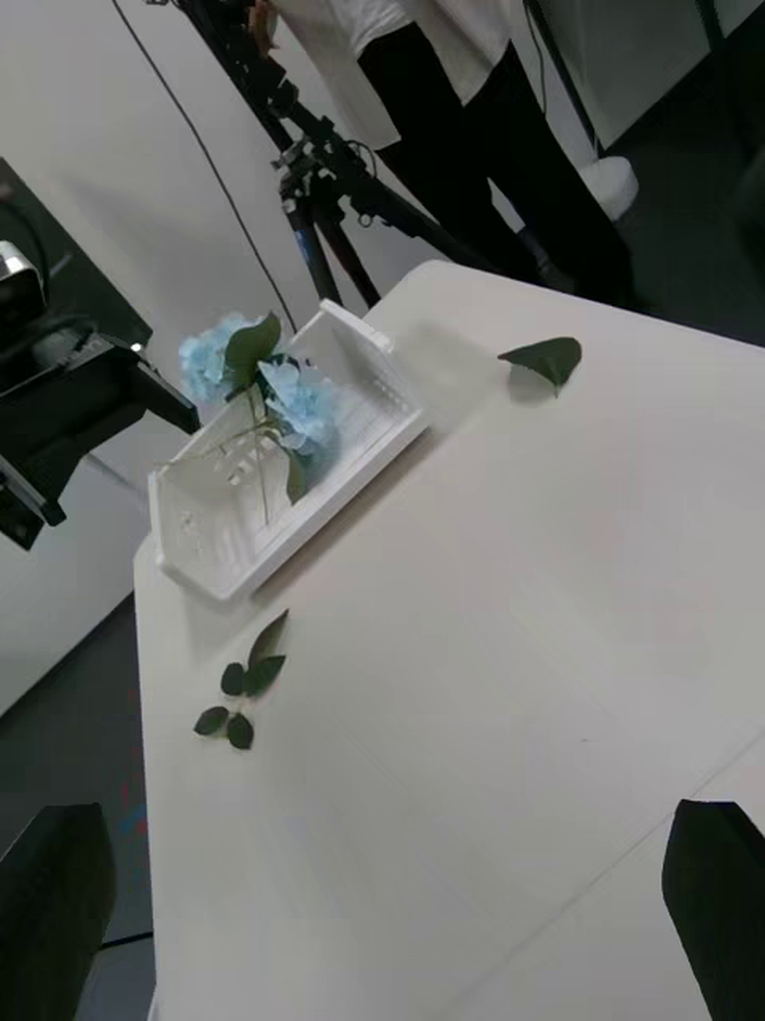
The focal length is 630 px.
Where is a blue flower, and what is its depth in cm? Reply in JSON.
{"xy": [306, 402], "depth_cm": 79.3}
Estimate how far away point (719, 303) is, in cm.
161.5
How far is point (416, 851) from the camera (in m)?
0.442
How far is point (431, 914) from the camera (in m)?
0.409
